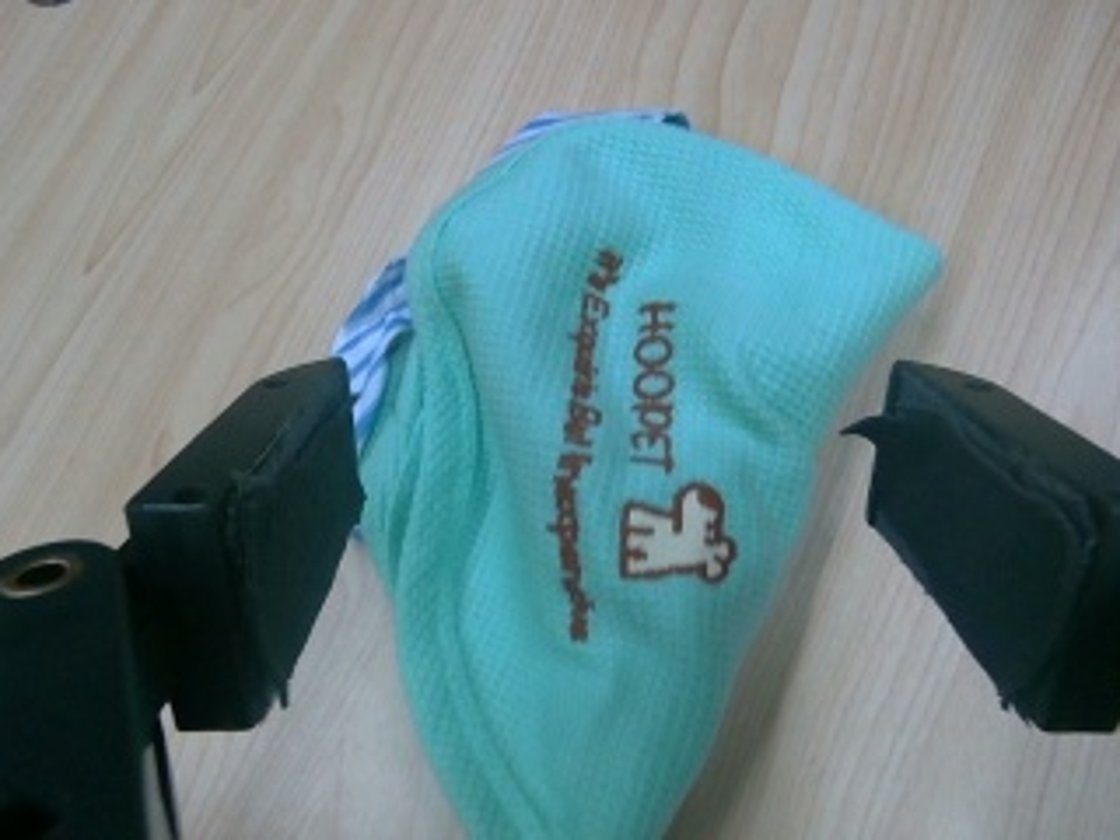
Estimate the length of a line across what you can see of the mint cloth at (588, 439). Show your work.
Physical size: about 16.0 cm
Edge pixels: (434, 761), (730, 146)
Size in pixels = sqrt((730 - 434)^2 + (761 - 146)^2) = 683 px
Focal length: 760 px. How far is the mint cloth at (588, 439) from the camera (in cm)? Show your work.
Distance from the camera = focal length * physical size / size in pixels = 760 * 16.0 / 683 = 17.8 cm
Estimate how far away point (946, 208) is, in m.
0.20
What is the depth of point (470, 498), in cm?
18.9
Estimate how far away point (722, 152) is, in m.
0.19
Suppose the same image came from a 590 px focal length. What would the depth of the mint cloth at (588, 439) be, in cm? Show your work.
Distance from the camera = focal length * physical size / size in pixels = 590 * 16.0 / 683 = 13.8 cm
